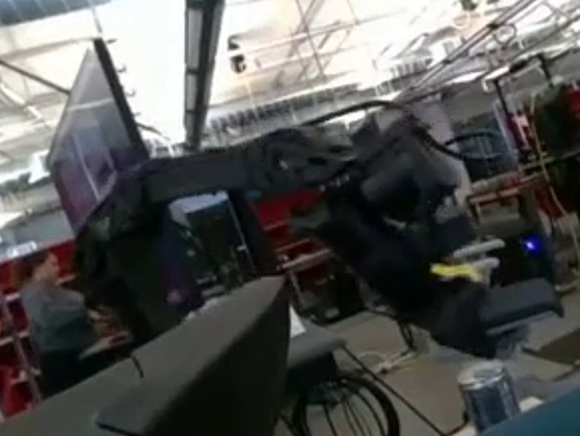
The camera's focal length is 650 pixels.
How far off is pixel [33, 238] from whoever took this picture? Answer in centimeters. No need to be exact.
around 507 centimeters

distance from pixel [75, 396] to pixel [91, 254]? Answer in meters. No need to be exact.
around 0.64 meters

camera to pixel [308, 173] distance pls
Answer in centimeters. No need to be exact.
around 56 centimeters

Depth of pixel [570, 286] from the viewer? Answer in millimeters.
around 4449 millimeters

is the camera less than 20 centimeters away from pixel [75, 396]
yes

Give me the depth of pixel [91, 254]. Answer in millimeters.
around 689 millimeters

